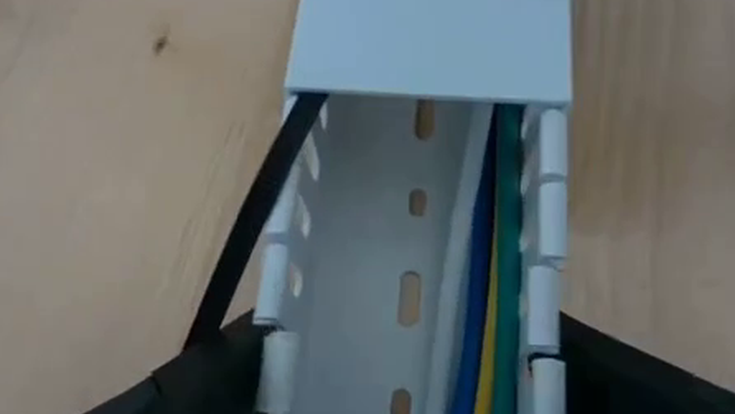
**Question:** In order to align with the ziptie at (261, 218), should the arm translate left or right?
**Answer:** Left

**Question:** How far back from the lens is the ziptie at (261, 218)? In centimetres, please. Round it.
**Answer:** 9 centimetres

**Question:** What's the remaining forward stroke to the open white slotted duct at (404, 266)? In centimetres, please. Round it.
**Answer:** 2 centimetres

